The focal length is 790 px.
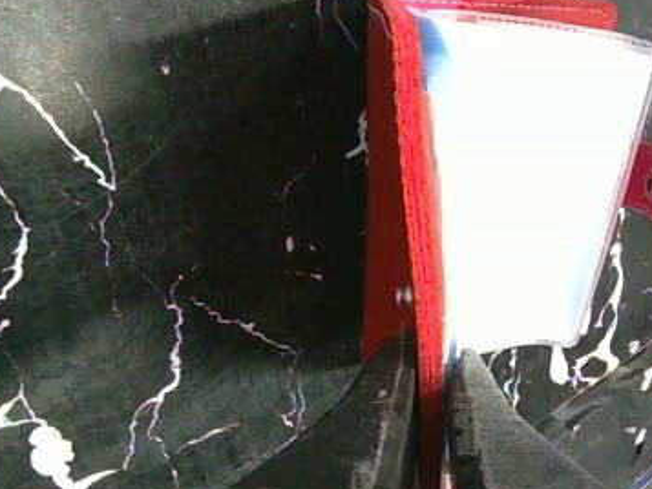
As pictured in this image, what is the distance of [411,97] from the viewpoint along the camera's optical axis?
11.4 cm

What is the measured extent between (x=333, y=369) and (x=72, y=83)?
0.102 meters

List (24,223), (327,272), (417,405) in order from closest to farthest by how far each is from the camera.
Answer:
(417,405)
(24,223)
(327,272)

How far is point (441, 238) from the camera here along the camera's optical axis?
4.73 inches

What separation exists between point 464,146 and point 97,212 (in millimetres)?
77

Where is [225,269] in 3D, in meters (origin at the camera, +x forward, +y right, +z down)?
(0.191, -0.023, 0.006)

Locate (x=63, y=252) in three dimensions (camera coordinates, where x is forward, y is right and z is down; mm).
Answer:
(169, -52, 2)

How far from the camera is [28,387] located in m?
0.174

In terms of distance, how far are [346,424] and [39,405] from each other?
9.9 cm

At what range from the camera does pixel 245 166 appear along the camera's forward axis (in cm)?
18.5

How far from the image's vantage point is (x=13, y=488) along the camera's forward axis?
0.180 metres

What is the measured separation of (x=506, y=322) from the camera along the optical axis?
8.70 inches

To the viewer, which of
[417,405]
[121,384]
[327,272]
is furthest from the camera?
[327,272]

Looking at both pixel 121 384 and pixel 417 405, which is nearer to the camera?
pixel 417 405

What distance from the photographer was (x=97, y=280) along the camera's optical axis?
17.5cm

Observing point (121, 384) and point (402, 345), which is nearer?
point (402, 345)

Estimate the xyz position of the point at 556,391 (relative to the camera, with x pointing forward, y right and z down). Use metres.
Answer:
(0.286, 0.086, 0.055)

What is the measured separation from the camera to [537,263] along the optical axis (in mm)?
214

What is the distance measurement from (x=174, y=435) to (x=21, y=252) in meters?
0.060

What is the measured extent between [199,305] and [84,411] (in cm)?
3.4

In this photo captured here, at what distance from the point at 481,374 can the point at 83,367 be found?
0.318ft

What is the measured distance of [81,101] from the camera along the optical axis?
6.35 inches

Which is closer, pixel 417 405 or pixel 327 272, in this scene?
pixel 417 405
